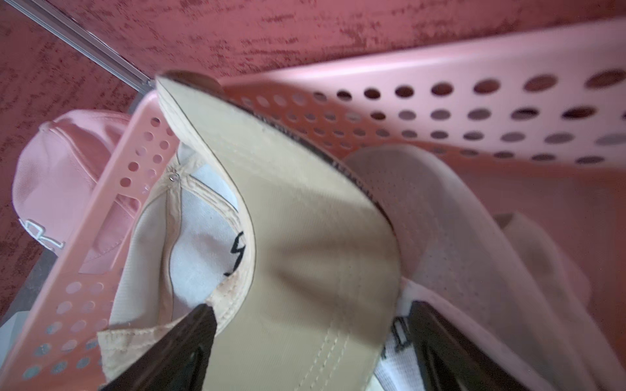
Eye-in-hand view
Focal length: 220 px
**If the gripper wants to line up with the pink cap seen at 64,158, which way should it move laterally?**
Left.

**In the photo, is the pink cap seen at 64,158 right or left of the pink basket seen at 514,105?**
Left.

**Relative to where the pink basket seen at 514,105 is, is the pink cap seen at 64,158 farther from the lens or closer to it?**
Farther.

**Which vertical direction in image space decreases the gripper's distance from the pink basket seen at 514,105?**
Up.

